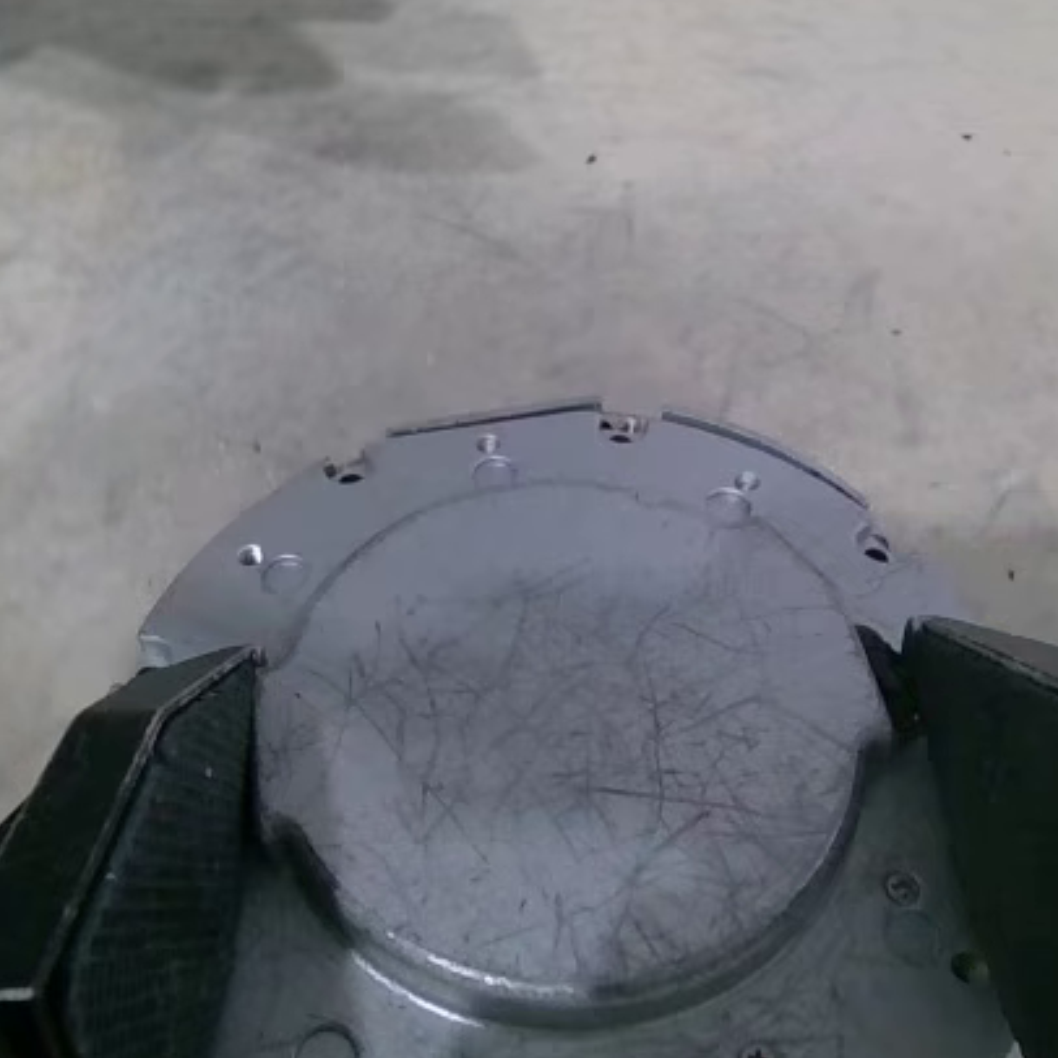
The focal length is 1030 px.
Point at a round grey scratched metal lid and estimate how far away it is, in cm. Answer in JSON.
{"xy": [605, 939], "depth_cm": 8.1}
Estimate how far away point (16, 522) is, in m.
0.164
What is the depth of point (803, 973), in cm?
8.4
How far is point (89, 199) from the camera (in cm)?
21.1
